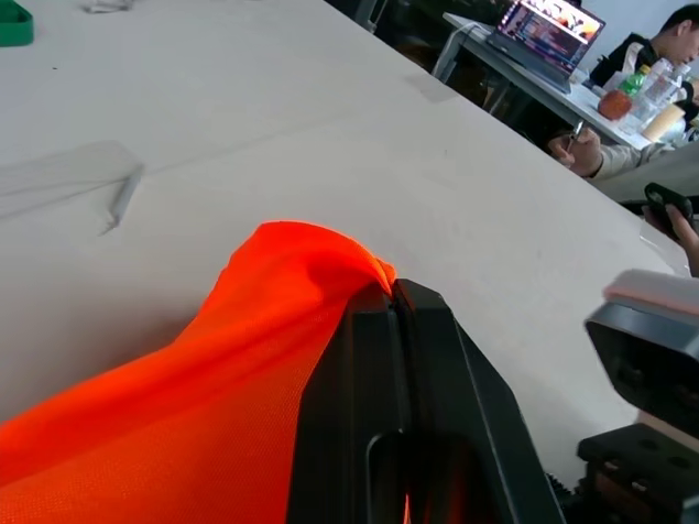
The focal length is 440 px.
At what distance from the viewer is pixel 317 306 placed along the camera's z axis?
0.11 meters

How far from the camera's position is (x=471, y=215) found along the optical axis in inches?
13.68

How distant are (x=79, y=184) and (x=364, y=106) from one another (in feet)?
0.91

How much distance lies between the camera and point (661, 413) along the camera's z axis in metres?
0.13

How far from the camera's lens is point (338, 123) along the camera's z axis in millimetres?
355

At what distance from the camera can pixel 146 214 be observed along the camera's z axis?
0.20m

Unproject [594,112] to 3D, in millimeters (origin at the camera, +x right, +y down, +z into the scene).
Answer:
(703, -428, 1229)

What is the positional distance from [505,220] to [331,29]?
0.34 meters

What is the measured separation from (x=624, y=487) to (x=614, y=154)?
101.9 centimetres

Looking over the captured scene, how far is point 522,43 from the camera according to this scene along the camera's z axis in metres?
1.36

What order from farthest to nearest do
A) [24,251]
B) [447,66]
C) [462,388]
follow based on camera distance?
1. [447,66]
2. [24,251]
3. [462,388]

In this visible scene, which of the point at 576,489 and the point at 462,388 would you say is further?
the point at 576,489

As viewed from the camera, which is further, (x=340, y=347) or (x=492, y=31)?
(x=492, y=31)

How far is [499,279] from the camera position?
296mm

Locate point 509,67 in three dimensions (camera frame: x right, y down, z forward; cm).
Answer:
(47.2, -57.6, 127.4)

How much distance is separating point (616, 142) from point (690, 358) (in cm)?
126.9

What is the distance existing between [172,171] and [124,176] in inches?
0.96

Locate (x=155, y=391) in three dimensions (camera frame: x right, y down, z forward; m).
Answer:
(-0.052, 0.035, 0.116)

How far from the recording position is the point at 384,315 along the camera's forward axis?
0.251 ft

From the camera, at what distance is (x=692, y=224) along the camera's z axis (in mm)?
694

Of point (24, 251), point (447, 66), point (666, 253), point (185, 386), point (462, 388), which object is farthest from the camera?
point (447, 66)

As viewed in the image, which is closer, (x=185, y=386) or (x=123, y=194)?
(x=185, y=386)

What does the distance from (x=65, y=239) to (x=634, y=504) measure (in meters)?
0.22
